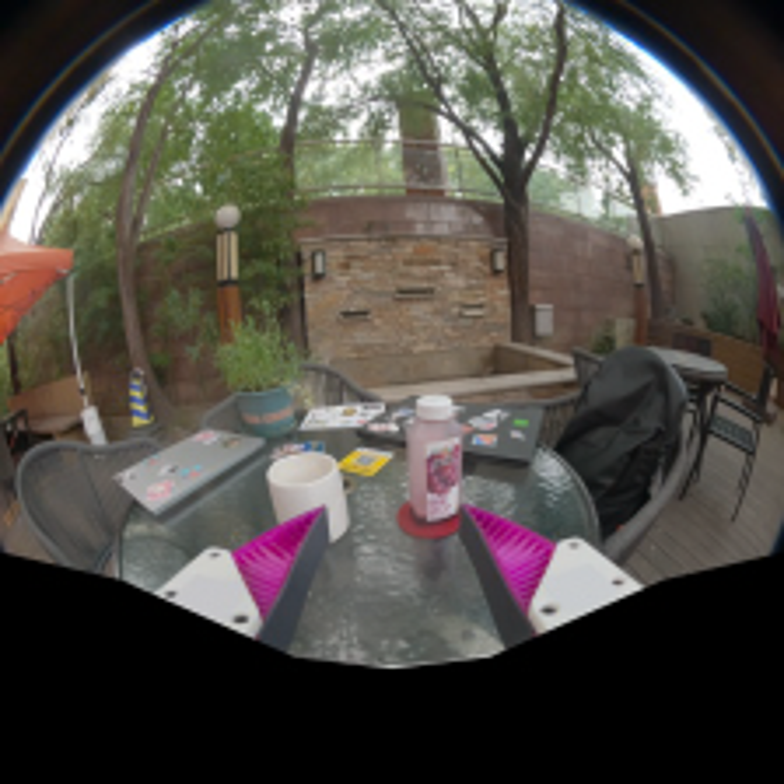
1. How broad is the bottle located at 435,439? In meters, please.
0.063 meters
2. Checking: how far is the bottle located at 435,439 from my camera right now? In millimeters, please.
347 millimeters
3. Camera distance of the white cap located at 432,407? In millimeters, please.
347 millimeters
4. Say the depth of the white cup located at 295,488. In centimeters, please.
30.6 centimeters
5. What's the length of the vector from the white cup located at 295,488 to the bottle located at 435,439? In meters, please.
0.166 meters
